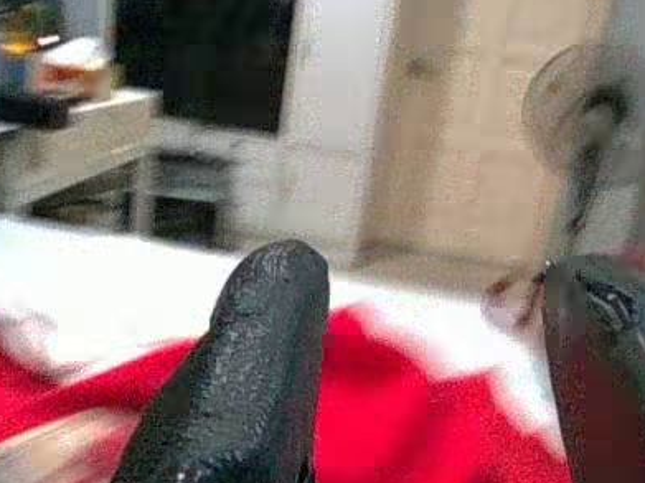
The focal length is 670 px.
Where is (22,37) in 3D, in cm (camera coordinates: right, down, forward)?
(-46.9, -32.1, 105.9)

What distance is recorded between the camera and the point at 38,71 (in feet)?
3.574

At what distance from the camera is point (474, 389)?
390 millimetres

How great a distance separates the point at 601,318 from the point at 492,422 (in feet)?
0.966

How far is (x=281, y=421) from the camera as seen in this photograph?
63 mm

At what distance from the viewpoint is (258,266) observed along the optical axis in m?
0.085

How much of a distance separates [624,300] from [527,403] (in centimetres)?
36.7

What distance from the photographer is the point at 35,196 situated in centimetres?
104.6

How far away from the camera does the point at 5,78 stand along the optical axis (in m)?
1.019

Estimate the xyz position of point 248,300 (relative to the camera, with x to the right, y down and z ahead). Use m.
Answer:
(-0.009, 0.007, 0.077)

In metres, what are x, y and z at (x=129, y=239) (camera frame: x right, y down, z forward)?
(-0.181, -0.002, 0.634)

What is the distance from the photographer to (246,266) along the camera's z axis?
0.086 meters

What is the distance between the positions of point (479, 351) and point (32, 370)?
30.6 cm

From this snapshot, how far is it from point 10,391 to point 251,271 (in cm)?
24.1

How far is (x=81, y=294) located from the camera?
0.504 metres

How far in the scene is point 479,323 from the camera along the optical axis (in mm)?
543
